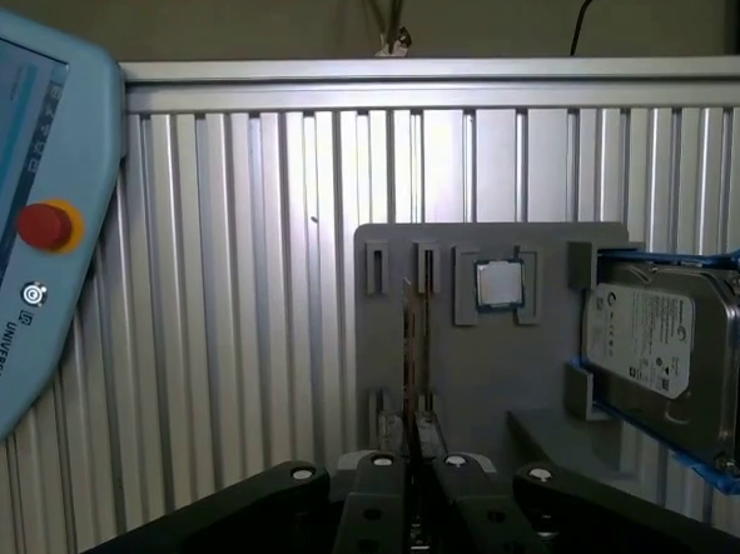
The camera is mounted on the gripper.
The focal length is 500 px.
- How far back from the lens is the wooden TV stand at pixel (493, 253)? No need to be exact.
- The camera can't see the wooden TV stand from here.
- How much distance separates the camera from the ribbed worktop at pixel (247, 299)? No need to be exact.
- About 37 cm from the camera.
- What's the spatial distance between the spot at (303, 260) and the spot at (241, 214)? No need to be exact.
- Just about 6 cm.
